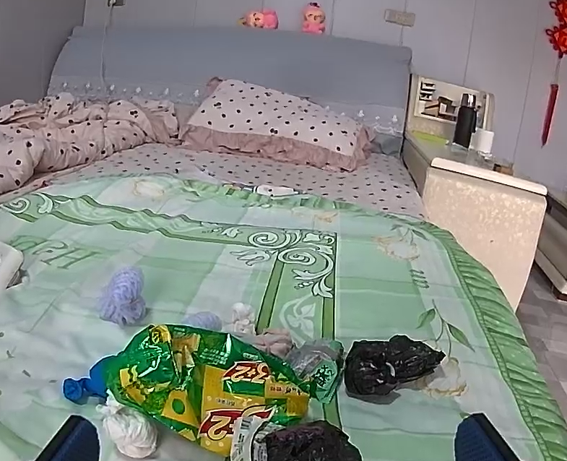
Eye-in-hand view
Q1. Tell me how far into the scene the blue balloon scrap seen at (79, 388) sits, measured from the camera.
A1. 373 mm

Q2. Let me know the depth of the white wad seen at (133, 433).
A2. 298 mm

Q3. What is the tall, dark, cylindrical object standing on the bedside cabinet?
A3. It looks like a black bottle or thermos flask.

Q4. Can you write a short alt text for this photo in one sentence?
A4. Crumpled bags and wrappers lie scattered across a green patterned cover on a bed with a padded headboard.

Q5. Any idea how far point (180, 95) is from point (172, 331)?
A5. 2011 mm

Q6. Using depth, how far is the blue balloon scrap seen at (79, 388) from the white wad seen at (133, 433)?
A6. 111 mm

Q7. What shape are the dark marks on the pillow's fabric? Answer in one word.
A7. Round

